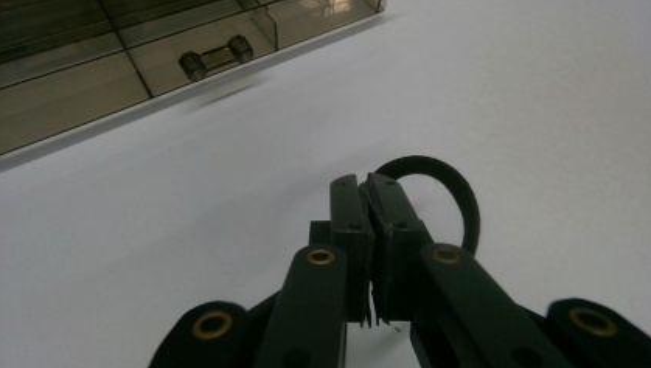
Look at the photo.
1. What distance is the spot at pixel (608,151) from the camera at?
18.6cm
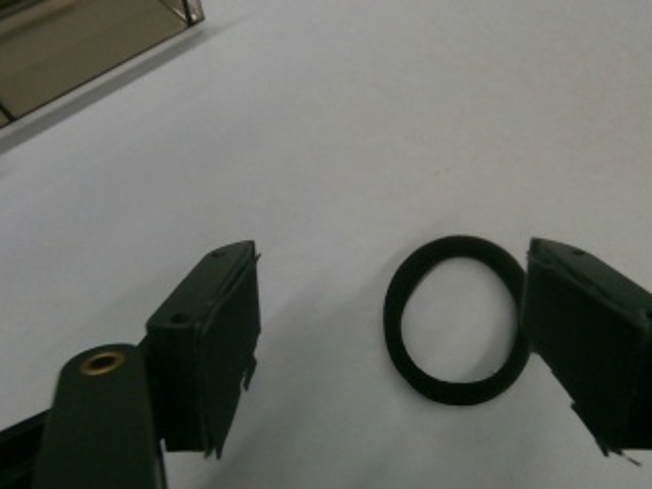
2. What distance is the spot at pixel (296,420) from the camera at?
11.6cm
